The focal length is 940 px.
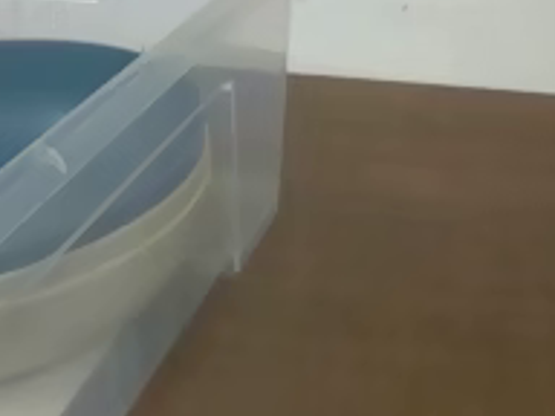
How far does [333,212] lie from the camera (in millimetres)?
483

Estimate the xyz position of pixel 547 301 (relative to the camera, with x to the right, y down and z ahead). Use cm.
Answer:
(12.1, 4.2, 40.6)

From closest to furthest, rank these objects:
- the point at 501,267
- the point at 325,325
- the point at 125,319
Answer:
the point at 125,319 → the point at 325,325 → the point at 501,267

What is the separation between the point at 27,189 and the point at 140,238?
96 mm

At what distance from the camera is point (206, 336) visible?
1.318 ft

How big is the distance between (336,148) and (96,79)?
0.15m

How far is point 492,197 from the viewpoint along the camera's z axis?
487mm

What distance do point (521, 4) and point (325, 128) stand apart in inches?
5.87

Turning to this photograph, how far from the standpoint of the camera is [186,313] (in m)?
0.40

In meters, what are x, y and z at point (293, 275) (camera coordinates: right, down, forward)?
(0.009, 0.031, 0.436)

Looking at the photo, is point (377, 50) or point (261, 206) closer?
point (261, 206)

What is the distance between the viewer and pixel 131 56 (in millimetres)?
456

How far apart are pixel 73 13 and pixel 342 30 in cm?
19.2

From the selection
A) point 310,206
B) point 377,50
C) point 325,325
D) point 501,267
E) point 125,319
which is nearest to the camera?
point 125,319

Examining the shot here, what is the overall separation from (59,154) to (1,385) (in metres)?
0.10

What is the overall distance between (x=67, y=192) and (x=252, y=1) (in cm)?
11.4

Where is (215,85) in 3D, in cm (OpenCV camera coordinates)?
(-2.1, -4.6, 35.9)

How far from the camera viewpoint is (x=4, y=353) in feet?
0.99

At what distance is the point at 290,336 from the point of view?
0.40 metres

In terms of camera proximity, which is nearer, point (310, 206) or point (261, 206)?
point (261, 206)

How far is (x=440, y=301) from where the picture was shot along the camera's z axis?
41.1cm

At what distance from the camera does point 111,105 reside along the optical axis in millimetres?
274
